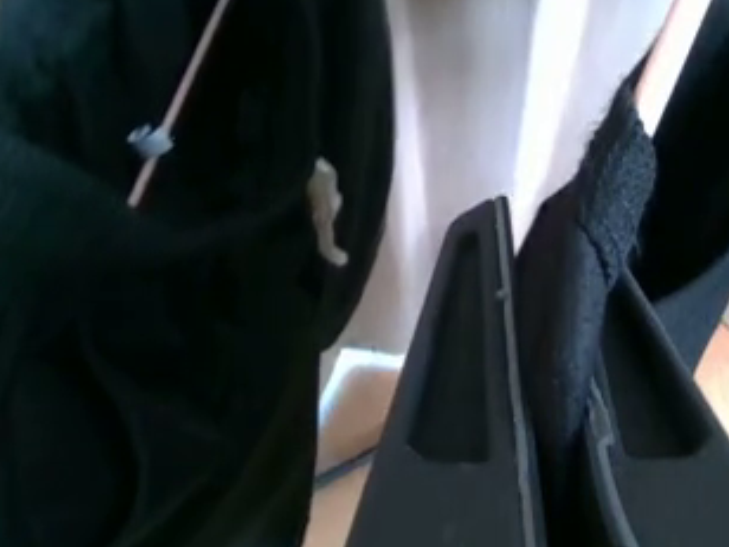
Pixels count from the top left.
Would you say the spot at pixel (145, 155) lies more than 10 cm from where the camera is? Yes.
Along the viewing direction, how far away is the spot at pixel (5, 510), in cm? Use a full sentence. Looking through the camera, the spot at pixel (5, 510) is about 25.9 cm away.
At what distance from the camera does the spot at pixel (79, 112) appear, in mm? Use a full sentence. Looking through the camera, the spot at pixel (79, 112) is about 306 mm away.
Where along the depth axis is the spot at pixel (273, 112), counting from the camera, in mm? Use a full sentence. Along the camera's viewing axis, the spot at pixel (273, 112) is 357 mm out.
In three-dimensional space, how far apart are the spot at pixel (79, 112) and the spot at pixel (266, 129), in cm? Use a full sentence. The spot at pixel (79, 112) and the spot at pixel (266, 129) are 8.2 cm apart.
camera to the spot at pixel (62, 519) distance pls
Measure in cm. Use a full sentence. The camera sees the spot at pixel (62, 519) at a depth of 27.5 cm.
